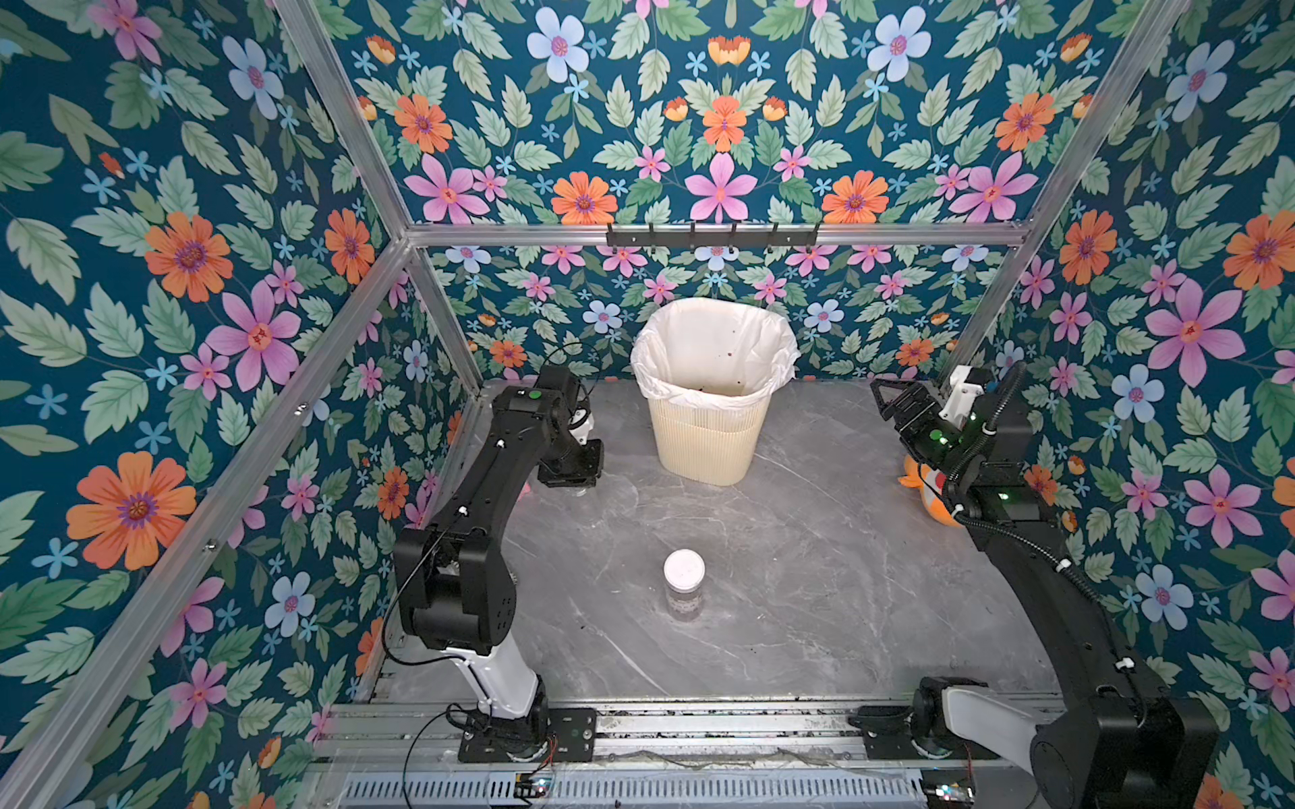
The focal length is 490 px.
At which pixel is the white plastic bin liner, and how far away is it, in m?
(703, 352), 0.987 m
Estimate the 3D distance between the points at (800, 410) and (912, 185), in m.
0.506
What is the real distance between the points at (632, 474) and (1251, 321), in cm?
94.7
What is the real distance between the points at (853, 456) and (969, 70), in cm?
70.0
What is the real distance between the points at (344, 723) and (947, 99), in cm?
138.0
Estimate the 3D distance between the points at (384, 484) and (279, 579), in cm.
25.7
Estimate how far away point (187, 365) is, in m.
0.562
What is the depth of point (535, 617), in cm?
87.0
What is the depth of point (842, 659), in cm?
82.3
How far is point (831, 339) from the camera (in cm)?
117.0
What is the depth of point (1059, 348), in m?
0.900
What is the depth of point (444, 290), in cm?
105.7
